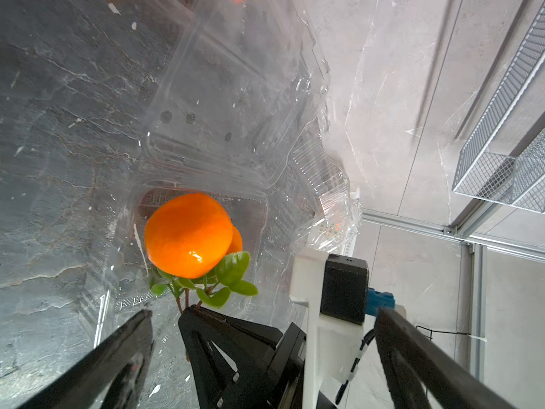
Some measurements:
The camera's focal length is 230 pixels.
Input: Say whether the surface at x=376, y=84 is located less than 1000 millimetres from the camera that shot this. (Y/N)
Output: Y
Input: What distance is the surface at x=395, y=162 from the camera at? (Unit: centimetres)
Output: 61.7
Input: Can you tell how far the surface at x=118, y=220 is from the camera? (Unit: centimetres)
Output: 17.4
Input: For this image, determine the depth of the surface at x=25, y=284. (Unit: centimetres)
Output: 13.3
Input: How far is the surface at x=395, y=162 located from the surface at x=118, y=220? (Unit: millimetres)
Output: 640
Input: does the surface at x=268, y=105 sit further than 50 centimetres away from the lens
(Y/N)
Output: N
